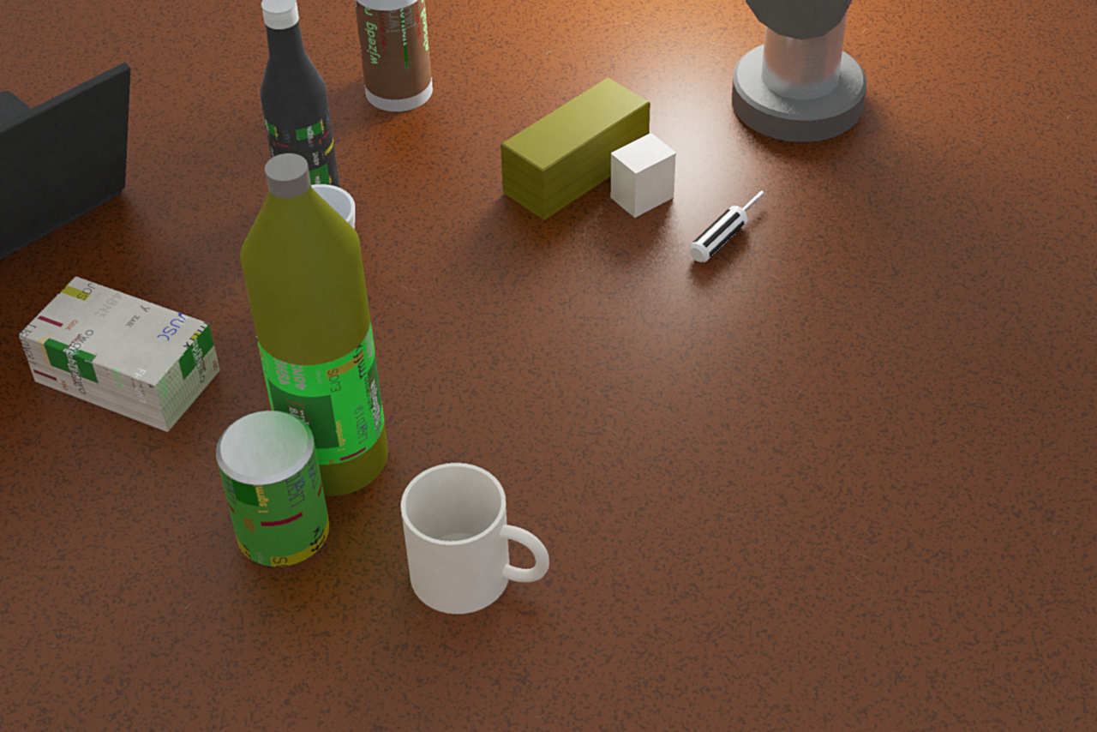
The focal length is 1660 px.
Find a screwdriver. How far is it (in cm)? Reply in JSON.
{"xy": [720, 231], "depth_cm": 154.3}
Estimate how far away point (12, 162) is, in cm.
144.4
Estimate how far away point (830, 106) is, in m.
1.648
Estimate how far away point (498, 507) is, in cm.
127.1
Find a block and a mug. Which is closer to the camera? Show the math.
Block: at (572, 147), depth ≈ 156.7 cm
Mug: at (460, 516), depth ≈ 131.2 cm
Comparison: 131.2 < 156.7
Closer: mug
